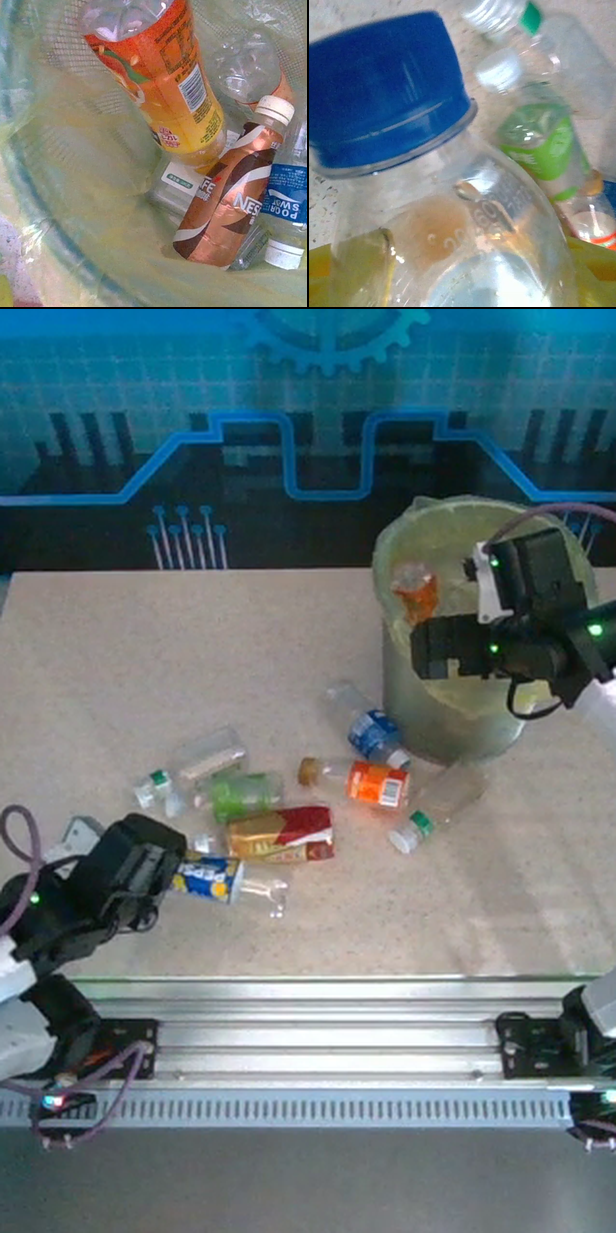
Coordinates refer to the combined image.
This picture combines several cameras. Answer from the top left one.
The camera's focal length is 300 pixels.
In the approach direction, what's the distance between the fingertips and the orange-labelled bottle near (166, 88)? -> I'd say 12.3 centimeters.
